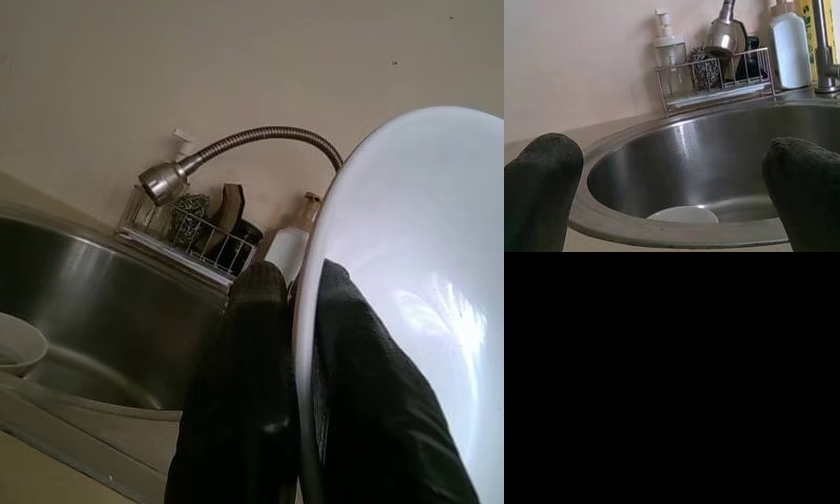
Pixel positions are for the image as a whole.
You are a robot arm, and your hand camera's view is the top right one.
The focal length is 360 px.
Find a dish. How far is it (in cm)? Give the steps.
Pixel: (683, 213)
Opposite edges: (650, 215), (716, 215)
Apparent size = 716 − 650 = 66 px
Physical size ≈ 9.7 cm
Depth = focal length × physical size / apparent size = 360 × 9.7 / 66 = 52.9 cm
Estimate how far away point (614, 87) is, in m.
0.691
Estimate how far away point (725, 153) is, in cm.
60.1
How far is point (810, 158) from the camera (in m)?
0.082
